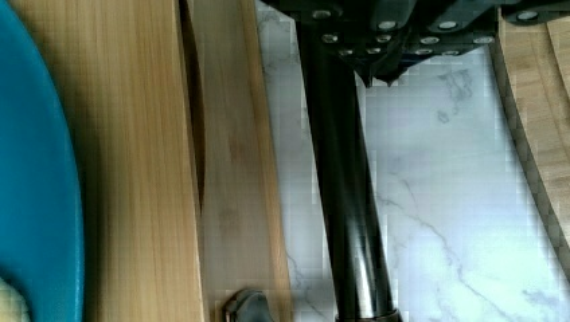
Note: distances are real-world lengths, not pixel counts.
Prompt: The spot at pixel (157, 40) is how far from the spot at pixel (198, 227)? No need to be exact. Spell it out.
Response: Sixty-one millimetres

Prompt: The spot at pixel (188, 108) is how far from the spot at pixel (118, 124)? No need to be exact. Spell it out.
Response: Twenty-three millimetres

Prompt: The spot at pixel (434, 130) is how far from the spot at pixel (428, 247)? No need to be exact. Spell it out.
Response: Sixty millimetres

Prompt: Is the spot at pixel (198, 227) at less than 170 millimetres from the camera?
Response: Yep

